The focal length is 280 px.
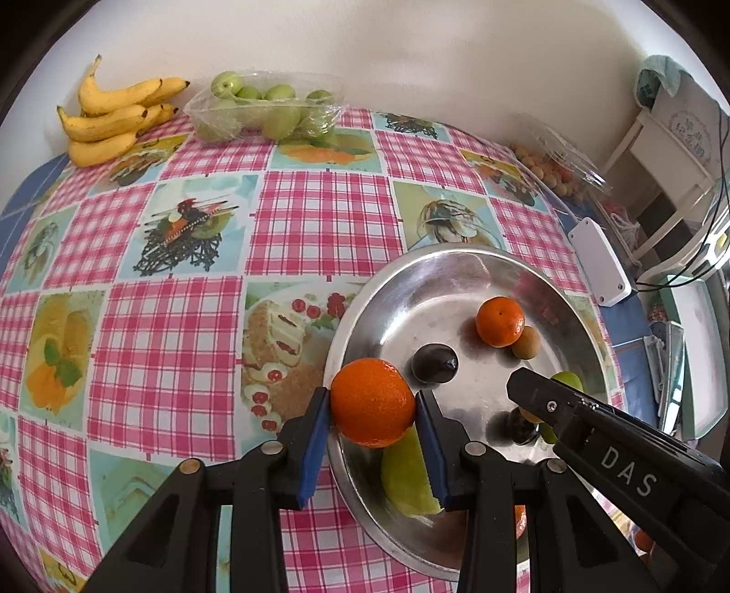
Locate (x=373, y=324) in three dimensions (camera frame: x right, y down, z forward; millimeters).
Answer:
(2, 2, 167)

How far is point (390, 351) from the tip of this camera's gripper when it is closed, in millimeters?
53

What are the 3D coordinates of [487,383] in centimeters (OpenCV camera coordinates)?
(8.6, 4.6, 18.7)

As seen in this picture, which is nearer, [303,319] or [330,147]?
[303,319]

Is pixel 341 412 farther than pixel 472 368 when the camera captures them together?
No

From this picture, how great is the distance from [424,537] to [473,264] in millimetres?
190

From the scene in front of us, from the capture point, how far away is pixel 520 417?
16.0cm

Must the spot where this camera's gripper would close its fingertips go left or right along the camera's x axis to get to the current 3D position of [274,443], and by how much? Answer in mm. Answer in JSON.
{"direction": "left", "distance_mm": 30}

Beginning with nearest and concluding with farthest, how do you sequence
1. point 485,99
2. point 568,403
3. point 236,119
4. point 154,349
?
point 568,403 → point 154,349 → point 236,119 → point 485,99

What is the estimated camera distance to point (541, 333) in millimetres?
214

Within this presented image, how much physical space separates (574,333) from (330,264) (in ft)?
0.70

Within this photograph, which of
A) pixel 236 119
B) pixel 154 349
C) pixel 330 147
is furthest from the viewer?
pixel 330 147

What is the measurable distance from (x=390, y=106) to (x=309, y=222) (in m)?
0.29

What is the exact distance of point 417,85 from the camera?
31.1 centimetres

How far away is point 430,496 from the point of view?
117mm

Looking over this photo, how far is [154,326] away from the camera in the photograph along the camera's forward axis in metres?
0.15

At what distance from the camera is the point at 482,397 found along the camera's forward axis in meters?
0.18

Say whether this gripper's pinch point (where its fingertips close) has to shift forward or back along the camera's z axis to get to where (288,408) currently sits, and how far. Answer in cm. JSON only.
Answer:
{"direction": "forward", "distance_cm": 2.3}

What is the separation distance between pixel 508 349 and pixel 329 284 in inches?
5.80

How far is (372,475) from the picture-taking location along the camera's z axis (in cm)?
13.5

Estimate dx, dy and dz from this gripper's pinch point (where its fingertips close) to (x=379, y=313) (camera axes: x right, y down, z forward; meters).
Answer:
(0.006, -0.039, 0.038)

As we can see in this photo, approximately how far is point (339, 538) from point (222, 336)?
144mm

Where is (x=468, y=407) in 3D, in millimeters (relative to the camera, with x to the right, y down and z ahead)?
(67, 59, 177)

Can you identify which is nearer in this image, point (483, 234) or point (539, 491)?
point (539, 491)

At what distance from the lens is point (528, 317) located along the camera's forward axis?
0.709 ft

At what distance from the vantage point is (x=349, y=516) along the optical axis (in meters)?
0.13

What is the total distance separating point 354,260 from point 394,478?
15.2 cm
